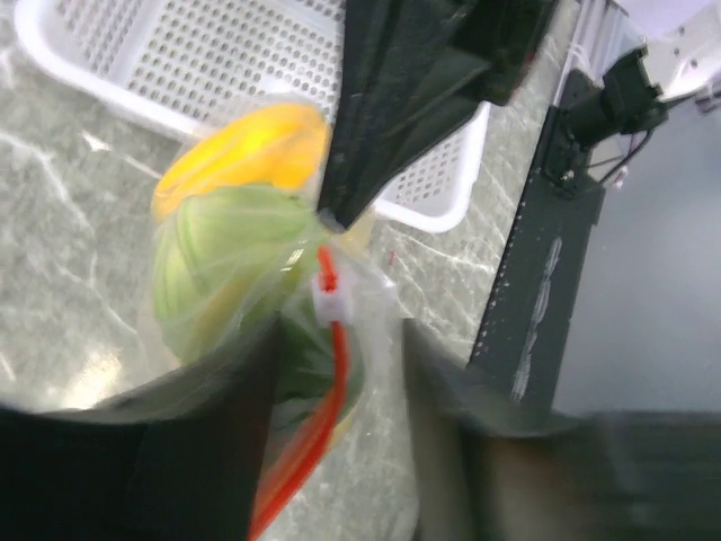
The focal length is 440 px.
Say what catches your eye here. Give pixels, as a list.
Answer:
- yellow oval fruit (254, 147)
- orange-red zip strip (304, 440)
- white slider (329, 302)

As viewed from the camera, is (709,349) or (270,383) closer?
(270,383)

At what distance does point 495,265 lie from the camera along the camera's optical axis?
52.2 cm

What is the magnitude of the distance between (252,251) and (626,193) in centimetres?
65.8

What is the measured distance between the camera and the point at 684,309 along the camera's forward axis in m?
0.649

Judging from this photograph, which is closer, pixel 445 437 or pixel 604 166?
pixel 445 437

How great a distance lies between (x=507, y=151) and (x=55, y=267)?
0.507 metres

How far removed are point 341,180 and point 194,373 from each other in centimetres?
7.9

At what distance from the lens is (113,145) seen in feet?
1.236

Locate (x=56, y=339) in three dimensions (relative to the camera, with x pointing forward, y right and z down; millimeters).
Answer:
(335, -232, 51)

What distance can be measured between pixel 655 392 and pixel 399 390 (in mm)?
393

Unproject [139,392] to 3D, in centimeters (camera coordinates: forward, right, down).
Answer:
(8.2, -4.1, 2.2)

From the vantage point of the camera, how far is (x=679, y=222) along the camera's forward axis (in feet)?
2.245

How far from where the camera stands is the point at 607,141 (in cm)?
62.7

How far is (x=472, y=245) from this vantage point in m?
0.514

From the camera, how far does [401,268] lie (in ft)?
1.541

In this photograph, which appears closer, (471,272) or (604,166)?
(471,272)

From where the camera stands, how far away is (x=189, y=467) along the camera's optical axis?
70 mm
